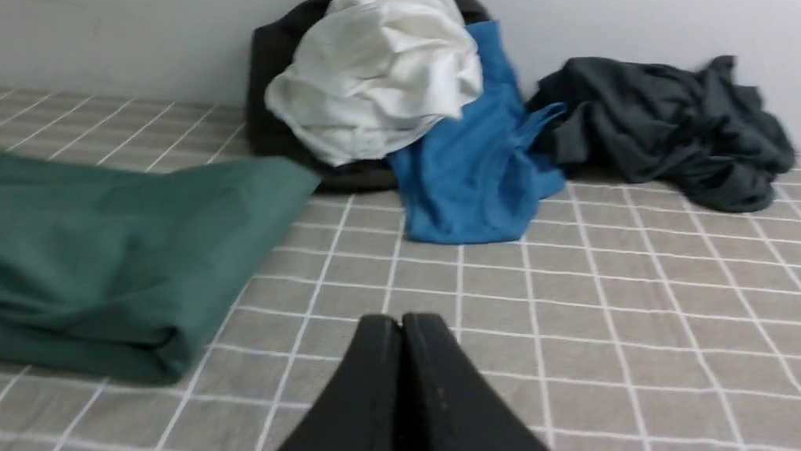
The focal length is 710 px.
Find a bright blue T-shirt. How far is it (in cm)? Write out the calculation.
Pixel: (473, 178)
Endpoints: (440, 122), (556, 192)
Size in pixels = sqrt((556 - 440)**2 + (192 - 122)**2) = 135 px
Actual size ~ 12.4 cm
Distance = focal length * actual size / size in pixels = 710 * 12.4 / 135 = 65.2 cm
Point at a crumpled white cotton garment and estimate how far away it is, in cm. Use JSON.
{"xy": [379, 76], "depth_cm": 63.7}
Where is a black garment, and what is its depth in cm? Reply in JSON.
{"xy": [269, 122], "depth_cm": 67.7}
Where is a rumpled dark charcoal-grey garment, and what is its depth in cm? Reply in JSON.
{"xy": [668, 123], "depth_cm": 67.4}
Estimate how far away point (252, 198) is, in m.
0.51
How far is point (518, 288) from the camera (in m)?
0.50
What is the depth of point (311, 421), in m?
0.08
